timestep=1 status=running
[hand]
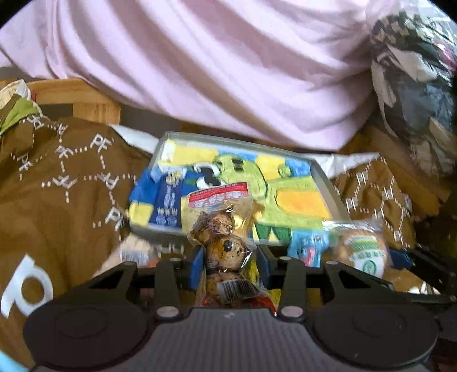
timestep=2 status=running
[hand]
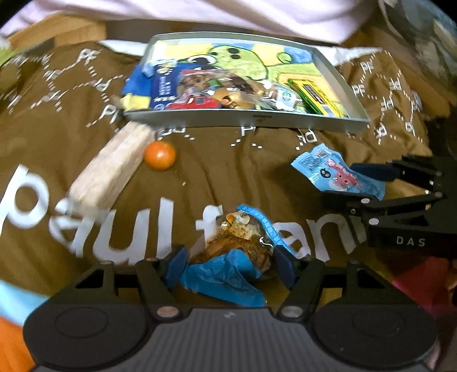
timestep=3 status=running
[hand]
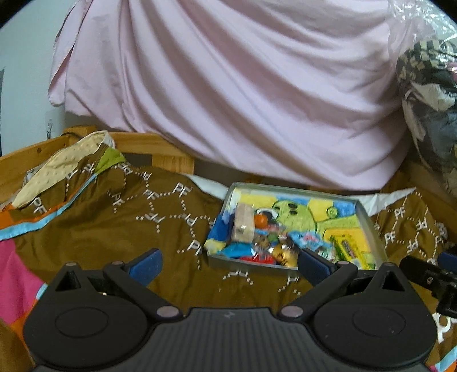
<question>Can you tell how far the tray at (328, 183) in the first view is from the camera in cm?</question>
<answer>approx. 41.8 centimetres</answer>
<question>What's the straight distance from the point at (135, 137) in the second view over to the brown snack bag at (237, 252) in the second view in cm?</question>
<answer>approx. 16.2 centimetres</answer>
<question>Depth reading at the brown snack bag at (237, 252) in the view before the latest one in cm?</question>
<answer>approx. 13.5 centimetres</answer>
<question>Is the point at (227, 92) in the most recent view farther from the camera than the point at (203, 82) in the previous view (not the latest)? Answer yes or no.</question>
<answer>yes</answer>
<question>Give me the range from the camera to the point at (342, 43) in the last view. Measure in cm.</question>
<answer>approx. 44.6 centimetres</answer>
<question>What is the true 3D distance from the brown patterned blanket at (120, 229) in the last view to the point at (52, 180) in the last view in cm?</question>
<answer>approx. 19.1 centimetres</answer>
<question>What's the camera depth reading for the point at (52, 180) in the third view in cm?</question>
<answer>approx. 30.6 centimetres</answer>
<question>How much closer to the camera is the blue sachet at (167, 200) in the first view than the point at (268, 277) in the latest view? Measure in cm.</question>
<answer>4.8 centimetres</answer>
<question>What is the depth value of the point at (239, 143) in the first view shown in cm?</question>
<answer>approx. 46.0 centimetres</answer>
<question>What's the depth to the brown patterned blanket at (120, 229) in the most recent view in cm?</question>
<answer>approx. 31.2 centimetres</answer>
